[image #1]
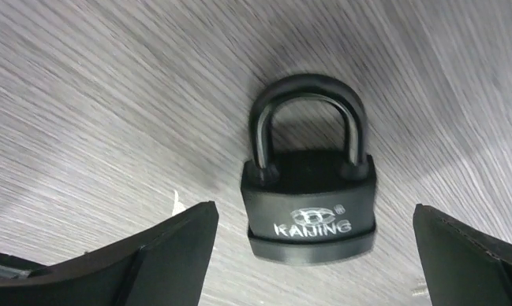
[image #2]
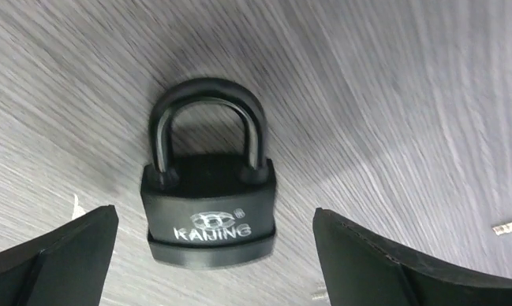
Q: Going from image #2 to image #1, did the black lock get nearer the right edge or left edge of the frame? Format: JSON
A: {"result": "right edge"}
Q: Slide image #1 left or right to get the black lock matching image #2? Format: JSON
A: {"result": "left"}
